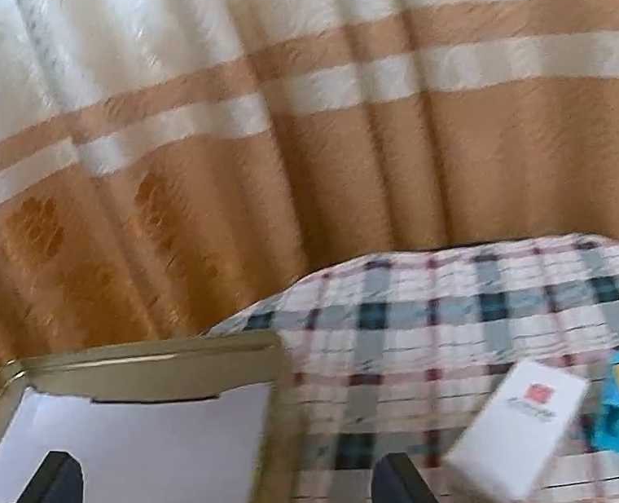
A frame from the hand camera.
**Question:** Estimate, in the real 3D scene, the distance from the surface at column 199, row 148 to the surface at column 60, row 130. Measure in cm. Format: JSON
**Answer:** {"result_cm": 18.4}

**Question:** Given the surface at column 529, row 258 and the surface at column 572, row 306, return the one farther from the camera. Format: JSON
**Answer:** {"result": "surface at column 529, row 258"}

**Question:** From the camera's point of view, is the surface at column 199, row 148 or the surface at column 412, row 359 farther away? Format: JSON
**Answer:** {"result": "surface at column 199, row 148"}

